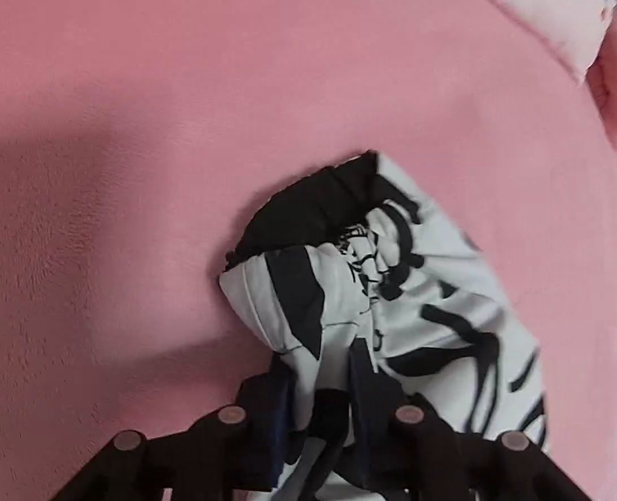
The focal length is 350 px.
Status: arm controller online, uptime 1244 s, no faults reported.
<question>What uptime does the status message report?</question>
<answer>1244 s</answer>
<question>Guess how far the spot at [390, 311] is from the lens. Give it in centimeters. Digits only.</question>
<answer>13.3</answer>
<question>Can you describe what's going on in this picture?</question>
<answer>A dark gripper reaches in from the bottom and appears to be holding a crumpled piece of white fabric with bold black markings. The fabric lies on a soft-looking pink surface. Part of something pale pokes into the top right corner.</answer>
<question>the surface at [37, 178] further than 5 centimetres from cam</question>
<answer>Yes</answer>
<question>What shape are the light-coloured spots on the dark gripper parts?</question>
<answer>Round</answer>
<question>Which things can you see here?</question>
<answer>Black-and-white fabric, a dark gripper, a pink surface, and something pale in the corner</answer>
<question>What's the camera's distance to the surface at [80, 424]? Give it in centimeters. Digits only.</question>
<answer>9.2</answer>
<question>Which of the spot at [317, 199] and the surface at [40, 308] is the camera farther from?</question>
<answer>spot at [317, 199]</answer>
